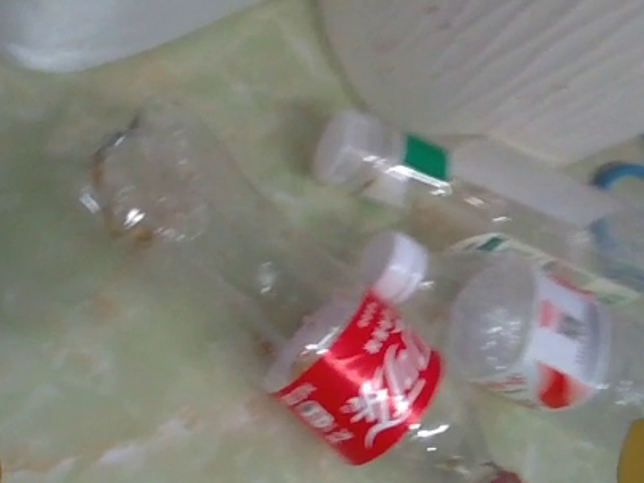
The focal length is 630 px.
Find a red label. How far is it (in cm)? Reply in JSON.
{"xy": [369, 389], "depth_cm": 23.6}
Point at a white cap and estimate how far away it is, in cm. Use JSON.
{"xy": [392, 262], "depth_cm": 28.3}
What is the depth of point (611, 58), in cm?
25.4
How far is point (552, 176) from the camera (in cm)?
35.6
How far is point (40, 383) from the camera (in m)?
0.234
